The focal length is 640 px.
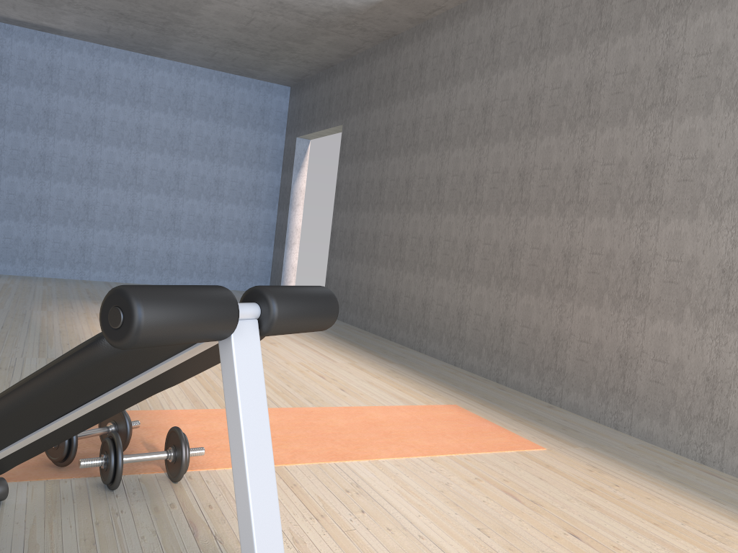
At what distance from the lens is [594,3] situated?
374 cm

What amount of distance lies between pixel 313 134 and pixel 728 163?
5.49 metres

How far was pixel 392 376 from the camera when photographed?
4.09 metres

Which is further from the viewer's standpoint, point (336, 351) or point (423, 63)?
point (423, 63)

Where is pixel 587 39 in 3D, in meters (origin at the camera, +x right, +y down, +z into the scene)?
(1.28, -1.40, 3.77)

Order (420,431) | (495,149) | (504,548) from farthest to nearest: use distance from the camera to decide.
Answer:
(495,149)
(420,431)
(504,548)

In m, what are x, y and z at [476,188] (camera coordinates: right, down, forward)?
(0.78, -0.64, 4.63)

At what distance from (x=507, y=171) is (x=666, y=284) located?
148 cm

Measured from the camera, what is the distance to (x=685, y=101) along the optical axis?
3145 millimetres

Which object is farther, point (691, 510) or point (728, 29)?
point (728, 29)

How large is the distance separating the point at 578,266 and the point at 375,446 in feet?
5.76

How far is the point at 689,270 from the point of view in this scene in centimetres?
305

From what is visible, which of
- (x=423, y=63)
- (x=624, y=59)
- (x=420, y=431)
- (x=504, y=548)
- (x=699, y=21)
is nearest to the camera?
(x=504, y=548)

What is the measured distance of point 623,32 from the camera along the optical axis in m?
3.53

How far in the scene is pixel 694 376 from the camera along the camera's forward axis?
2.99 metres

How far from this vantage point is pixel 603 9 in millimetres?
3668

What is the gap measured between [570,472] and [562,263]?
1.53 metres

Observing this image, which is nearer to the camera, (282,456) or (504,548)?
(504,548)

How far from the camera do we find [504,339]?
4.22 m

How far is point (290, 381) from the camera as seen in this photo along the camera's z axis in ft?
11.9

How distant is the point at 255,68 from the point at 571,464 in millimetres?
6409

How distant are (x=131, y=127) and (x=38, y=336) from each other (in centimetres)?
429

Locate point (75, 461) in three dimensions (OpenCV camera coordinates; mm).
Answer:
(-975, 616, 2121)
